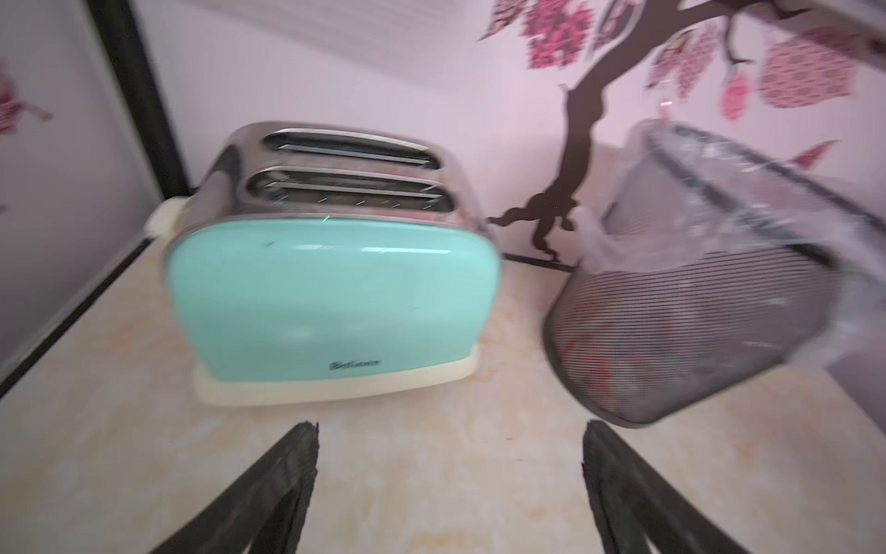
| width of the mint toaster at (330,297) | 22 centimetres |
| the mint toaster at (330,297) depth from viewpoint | 22 centimetres |
